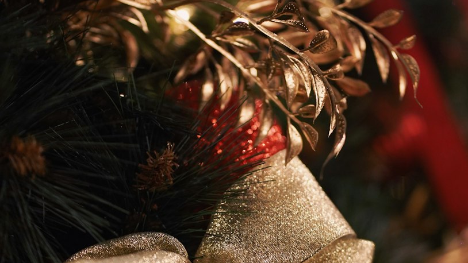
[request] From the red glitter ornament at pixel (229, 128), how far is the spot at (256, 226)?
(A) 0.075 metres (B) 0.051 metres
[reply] (B)
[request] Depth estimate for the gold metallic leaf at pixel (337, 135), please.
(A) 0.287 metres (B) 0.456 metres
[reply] (B)
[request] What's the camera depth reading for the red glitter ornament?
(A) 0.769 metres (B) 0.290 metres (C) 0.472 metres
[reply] (C)
